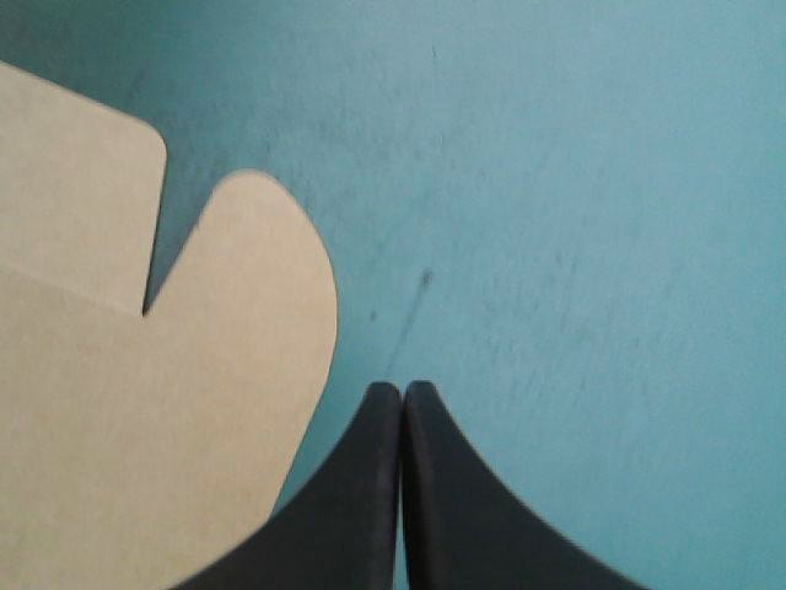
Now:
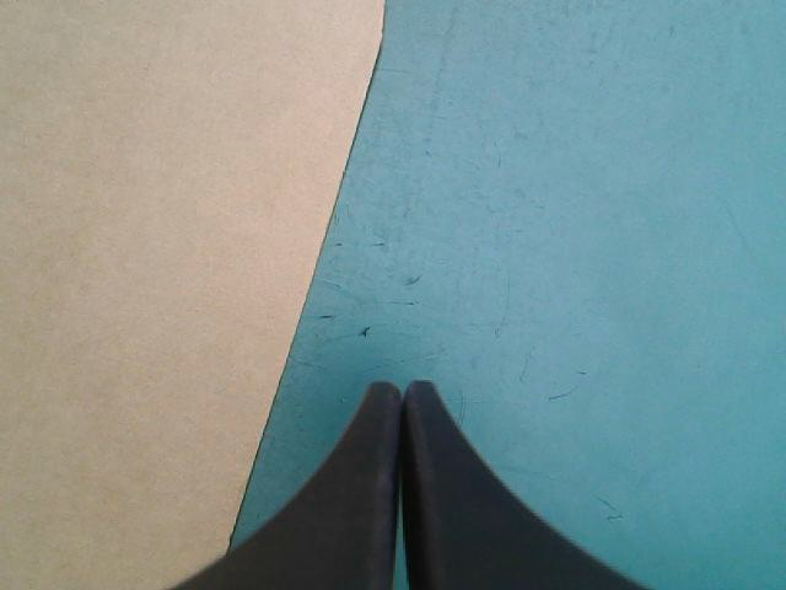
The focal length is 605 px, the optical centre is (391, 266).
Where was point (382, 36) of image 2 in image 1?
[329, 378]
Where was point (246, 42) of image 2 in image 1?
[203, 377]
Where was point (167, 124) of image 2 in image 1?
[119, 454]
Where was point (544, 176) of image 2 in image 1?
hidden
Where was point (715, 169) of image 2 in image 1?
[599, 524]
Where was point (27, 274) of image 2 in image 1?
out of view
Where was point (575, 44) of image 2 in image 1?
[496, 400]
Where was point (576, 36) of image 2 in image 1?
[498, 392]
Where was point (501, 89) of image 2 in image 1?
hidden
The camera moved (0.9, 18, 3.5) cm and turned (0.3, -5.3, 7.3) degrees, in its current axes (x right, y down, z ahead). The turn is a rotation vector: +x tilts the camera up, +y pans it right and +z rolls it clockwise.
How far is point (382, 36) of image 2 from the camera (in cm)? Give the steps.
In image 1: (329, 378)
Lens distortion: small
Without the rotation = (329, 378) rotated by (-0.3, 5.3, -7.3) degrees = (400, 384)
Shift in y = 384 - 36 = 348 px
Pixels from centre = 384 - 266 = 118 px
Depth = (focal length × move down - pixels from centre × move ahead) / shift = (605 × 18 - 118 × 3.5) / 348 = (10890 - 413) / 348 = 10477 / 348 = 30.1 cm
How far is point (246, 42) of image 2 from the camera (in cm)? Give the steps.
In image 1: (203, 377)
Lens distortion: small
Without the rotation = (203, 377) rotated by (-0.3, 5.3, -7.3) degrees = (278, 397)
Shift in y = 397 - 42 = 355 px
Pixels from centre = 397 - 266 = 131 px
Depth = (focal length × move down - pixels from centre × move ahead) / shift = (605 × 18 - 131 × 3.5) / 355 = (10890 - 458.5) / 355 = 10431.5 / 355 = 29.4 cm
